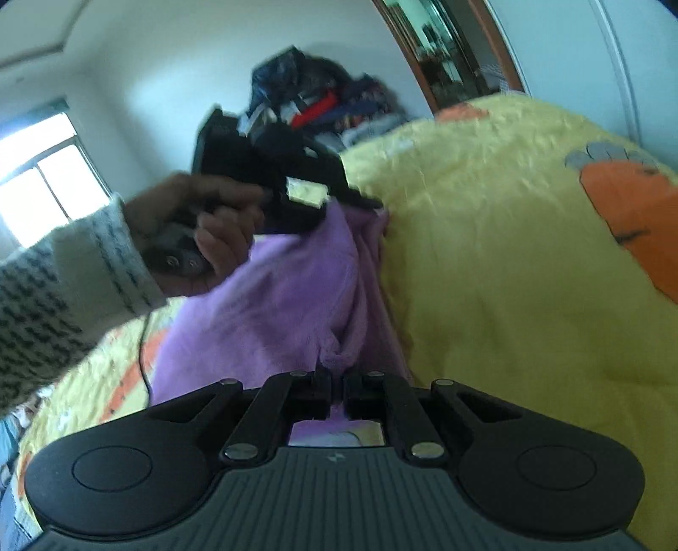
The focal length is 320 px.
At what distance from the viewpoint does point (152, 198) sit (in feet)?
0.68

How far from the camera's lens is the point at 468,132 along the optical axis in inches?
17.00

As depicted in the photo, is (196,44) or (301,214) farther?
(196,44)

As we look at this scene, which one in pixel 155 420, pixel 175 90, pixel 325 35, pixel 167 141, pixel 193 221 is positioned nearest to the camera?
pixel 155 420

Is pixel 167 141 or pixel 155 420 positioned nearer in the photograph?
pixel 155 420

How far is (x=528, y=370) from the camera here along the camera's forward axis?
13.3cm

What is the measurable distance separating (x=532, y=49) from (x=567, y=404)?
1.23 metres

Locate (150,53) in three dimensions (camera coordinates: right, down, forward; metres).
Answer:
(-1.735, -2.159, 1.959)

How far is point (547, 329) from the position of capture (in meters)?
0.14

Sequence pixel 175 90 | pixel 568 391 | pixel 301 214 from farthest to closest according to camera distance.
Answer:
pixel 175 90 > pixel 301 214 > pixel 568 391

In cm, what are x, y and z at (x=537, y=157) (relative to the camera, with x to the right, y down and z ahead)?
(21.4, -13.8, 27.2)

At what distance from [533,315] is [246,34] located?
2769mm

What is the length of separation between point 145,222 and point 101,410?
1.129 ft

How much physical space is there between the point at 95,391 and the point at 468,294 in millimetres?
582

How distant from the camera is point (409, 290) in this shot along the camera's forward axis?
22.5cm

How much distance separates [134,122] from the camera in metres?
2.43

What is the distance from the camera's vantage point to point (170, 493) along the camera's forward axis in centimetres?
4.1

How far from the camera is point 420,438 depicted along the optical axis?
2.41 inches

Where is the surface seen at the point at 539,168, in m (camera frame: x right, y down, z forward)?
(0.202, -0.118, 0.256)

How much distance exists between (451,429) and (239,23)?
9.373ft

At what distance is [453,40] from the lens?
9.256 ft

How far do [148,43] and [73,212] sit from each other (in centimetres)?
169.5

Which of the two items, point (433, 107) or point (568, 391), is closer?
point (568, 391)
